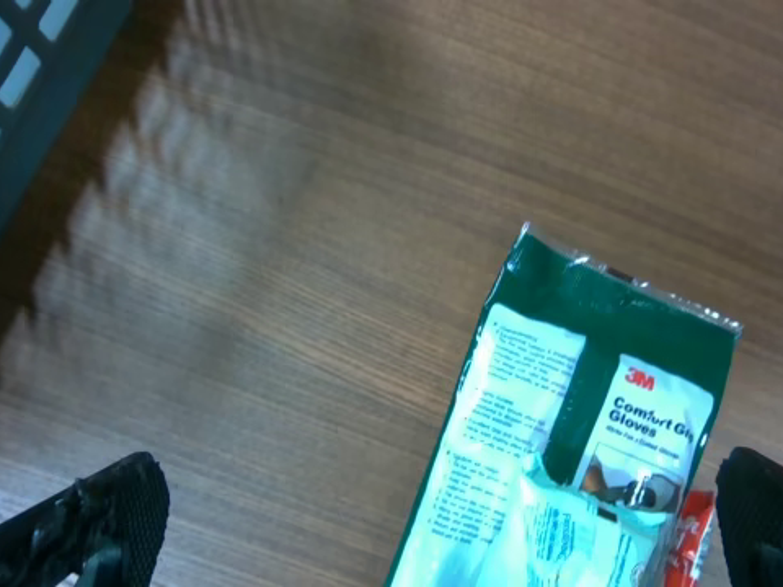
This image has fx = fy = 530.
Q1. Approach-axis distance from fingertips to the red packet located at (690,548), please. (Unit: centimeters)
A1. Close to 9.9 cm.

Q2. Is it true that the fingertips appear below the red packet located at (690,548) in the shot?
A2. No.

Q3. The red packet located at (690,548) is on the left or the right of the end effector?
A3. That's right.

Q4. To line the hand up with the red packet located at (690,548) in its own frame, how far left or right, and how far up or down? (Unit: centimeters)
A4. Move 11.7 cm right and 14.4 cm down.

